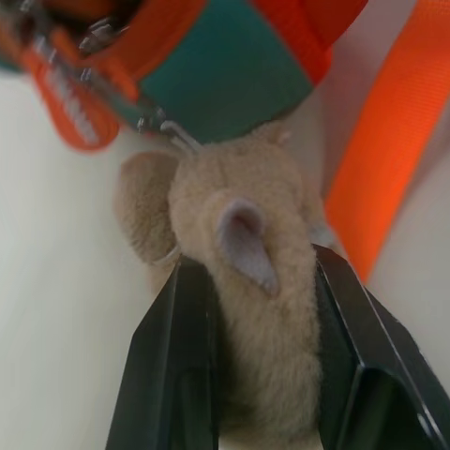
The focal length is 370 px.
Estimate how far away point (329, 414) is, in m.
0.064
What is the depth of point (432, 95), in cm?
10.6
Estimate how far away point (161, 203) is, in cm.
10.2
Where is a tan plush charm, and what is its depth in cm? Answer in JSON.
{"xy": [239, 234], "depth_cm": 7.1}
